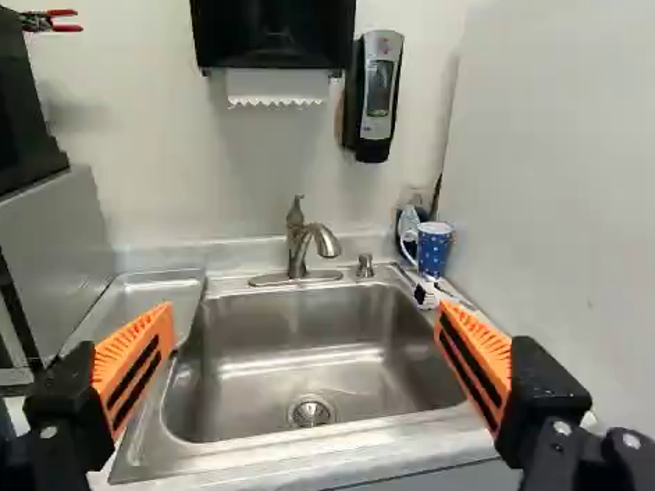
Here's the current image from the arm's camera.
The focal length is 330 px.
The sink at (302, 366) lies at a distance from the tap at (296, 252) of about 31 cm.
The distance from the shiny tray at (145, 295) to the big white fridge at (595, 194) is 95 cm.
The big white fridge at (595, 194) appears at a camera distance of 53 cm.
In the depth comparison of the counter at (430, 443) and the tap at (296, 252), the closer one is the counter.
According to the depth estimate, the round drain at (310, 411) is 79 cm from the camera.
